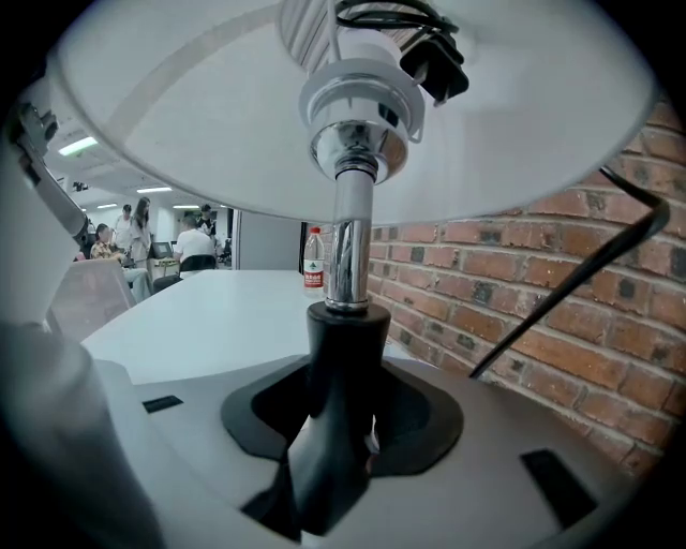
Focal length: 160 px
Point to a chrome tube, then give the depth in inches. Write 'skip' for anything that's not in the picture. 346,241, 2.0 in
